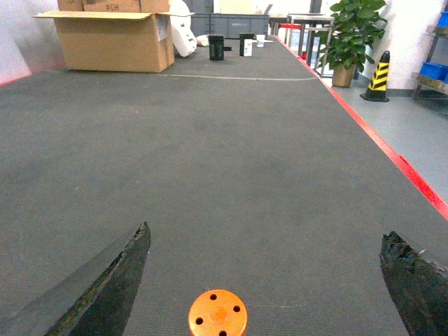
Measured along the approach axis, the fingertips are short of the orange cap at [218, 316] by 5.6 cm.
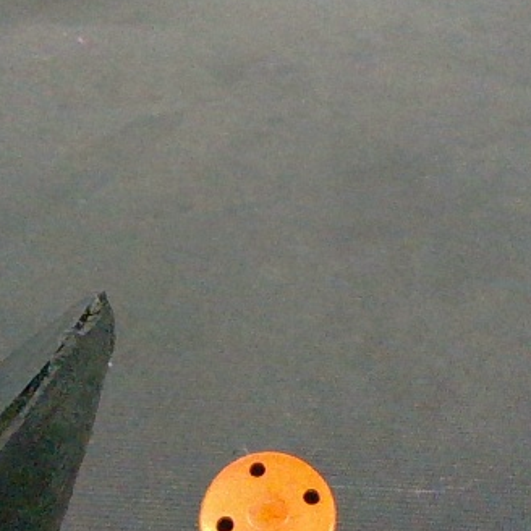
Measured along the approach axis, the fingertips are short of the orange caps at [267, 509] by 5.8 cm.
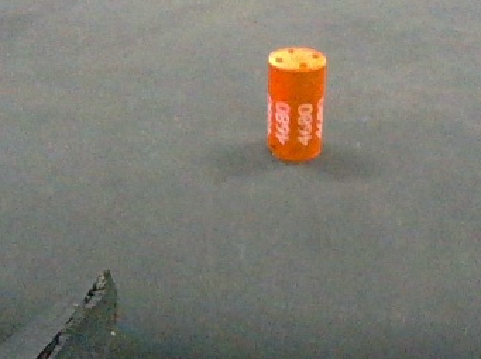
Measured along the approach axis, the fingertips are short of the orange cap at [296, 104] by 32.5 cm.
